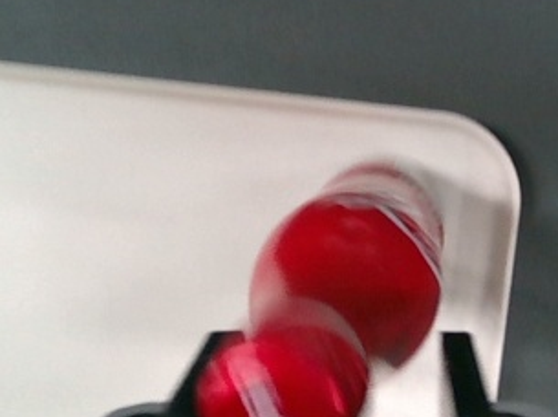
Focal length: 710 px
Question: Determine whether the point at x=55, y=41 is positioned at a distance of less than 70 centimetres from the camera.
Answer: Yes.

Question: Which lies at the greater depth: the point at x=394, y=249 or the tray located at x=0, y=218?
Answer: tray located at x=0, y=218

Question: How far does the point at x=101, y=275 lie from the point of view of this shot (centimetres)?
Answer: 34.2

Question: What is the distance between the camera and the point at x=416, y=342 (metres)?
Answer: 0.174

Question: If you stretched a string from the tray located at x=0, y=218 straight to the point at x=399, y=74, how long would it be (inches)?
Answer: 7.8

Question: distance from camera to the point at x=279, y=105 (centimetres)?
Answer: 31.0

